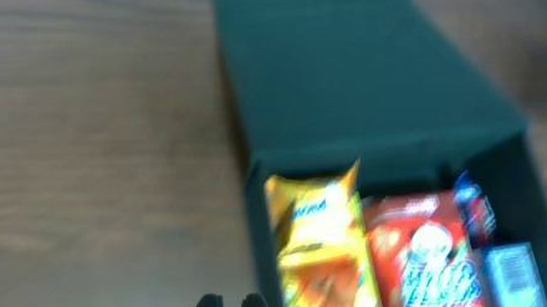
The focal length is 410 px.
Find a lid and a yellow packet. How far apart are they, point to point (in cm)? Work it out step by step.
Lid: at (352, 77), depth: about 31.7 cm
Yellow packet: at (313, 199), depth: about 27.3 cm
Difference across the image: about 10.1 cm
Depth difference = 31.7 - 27.3 = 4.4 cm
Distance = sqrt(difference across the image^2 + depth difference^2) = sqrt(10.1^2 + 4.4^2) = 11.0 cm
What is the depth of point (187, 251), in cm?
32.5
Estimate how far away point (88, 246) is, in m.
0.321
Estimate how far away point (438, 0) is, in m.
0.408
